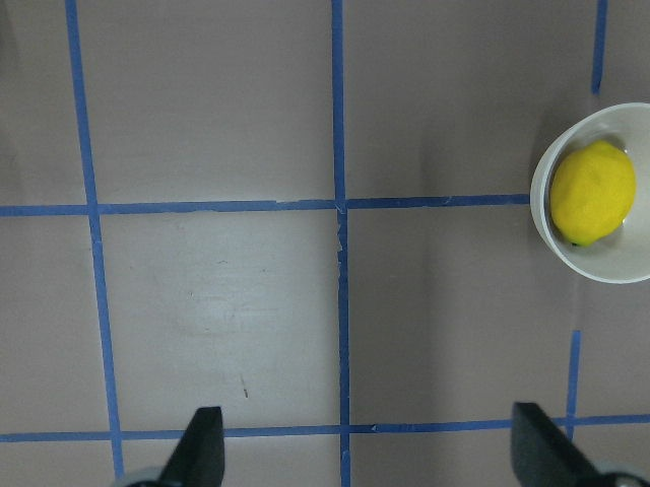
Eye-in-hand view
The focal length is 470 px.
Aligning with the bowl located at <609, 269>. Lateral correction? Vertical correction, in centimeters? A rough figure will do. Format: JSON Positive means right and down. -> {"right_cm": 24, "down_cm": -1}
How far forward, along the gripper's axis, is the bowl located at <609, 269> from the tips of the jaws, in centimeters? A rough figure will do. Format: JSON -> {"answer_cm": 27}
